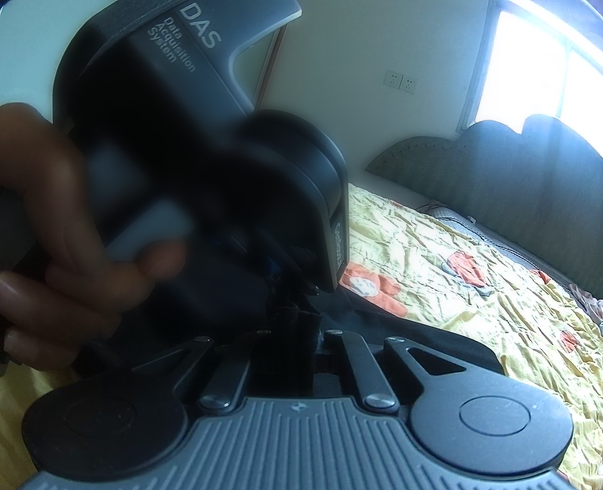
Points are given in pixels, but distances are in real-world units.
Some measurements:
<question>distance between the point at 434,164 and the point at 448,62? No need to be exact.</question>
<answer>616 mm.</answer>
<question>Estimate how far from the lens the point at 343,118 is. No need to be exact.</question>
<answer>1442 mm.</answer>
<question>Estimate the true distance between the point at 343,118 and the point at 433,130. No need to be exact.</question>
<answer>514 mm.</answer>
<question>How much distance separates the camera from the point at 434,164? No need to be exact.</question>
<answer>1294 mm.</answer>
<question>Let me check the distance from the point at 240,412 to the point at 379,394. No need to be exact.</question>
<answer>33 mm.</answer>
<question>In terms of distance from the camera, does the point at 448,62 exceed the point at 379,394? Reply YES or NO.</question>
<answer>YES.</answer>
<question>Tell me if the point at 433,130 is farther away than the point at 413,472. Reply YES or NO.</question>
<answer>YES.</answer>
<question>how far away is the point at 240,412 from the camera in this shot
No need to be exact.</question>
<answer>52 mm.</answer>
